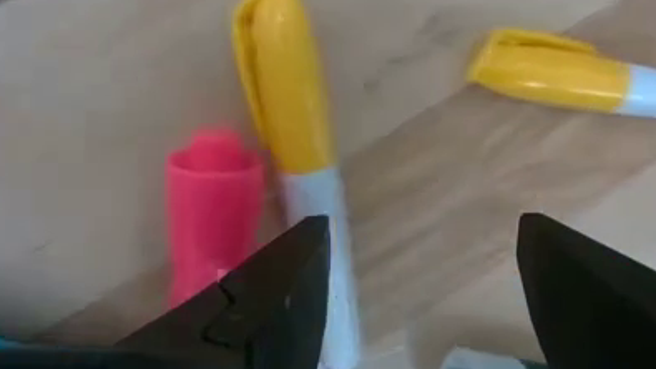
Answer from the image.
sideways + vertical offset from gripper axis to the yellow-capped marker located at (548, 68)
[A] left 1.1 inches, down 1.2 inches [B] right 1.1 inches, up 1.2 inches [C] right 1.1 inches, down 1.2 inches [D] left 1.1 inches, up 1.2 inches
B
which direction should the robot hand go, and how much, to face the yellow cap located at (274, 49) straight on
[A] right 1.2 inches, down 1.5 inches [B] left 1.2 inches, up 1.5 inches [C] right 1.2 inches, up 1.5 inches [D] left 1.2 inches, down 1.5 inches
B
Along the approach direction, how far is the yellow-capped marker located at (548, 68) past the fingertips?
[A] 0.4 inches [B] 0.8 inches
B
